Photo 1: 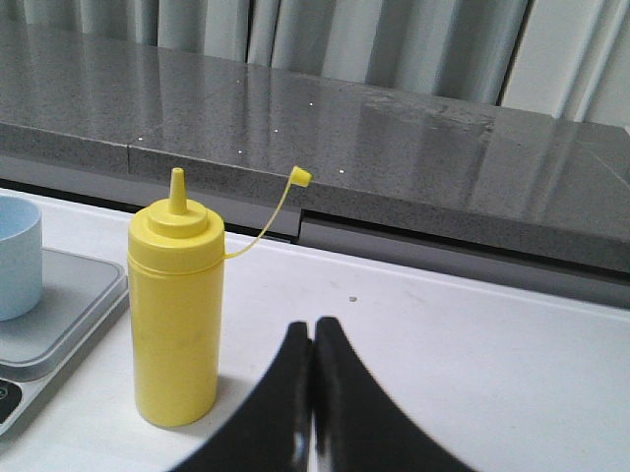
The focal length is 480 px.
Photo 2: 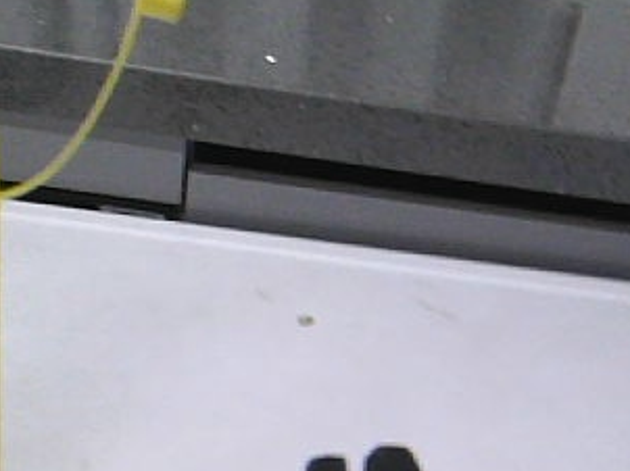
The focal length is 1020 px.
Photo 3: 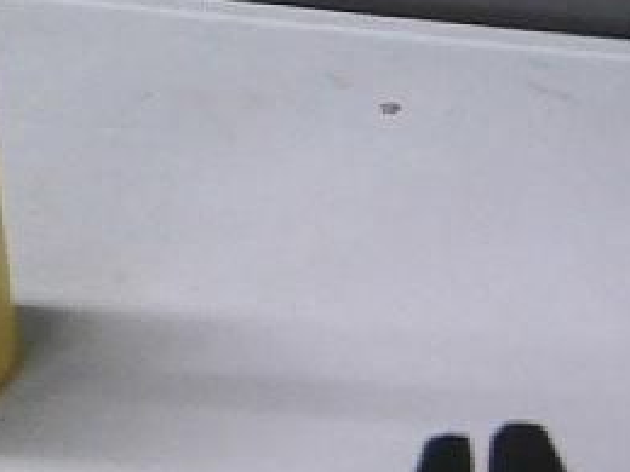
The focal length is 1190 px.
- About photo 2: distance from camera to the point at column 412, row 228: 61.8 centimetres
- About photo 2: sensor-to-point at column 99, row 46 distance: 59.0 centimetres
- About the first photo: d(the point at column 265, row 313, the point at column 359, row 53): 78.1 centimetres
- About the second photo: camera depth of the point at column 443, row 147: 57.6 centimetres
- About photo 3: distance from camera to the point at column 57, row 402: 35.2 centimetres
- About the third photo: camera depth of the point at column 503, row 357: 37.5 centimetres
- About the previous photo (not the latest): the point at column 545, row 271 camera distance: 62.2 centimetres
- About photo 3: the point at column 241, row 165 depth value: 46.1 centimetres
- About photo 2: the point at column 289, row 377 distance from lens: 49.2 centimetres
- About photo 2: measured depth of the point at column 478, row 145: 57.4 centimetres
